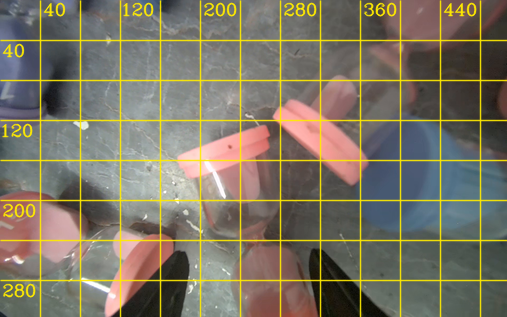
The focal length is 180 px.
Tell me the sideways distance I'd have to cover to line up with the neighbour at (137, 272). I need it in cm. left: 5.5 cm
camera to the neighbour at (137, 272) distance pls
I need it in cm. approx. 8.7 cm
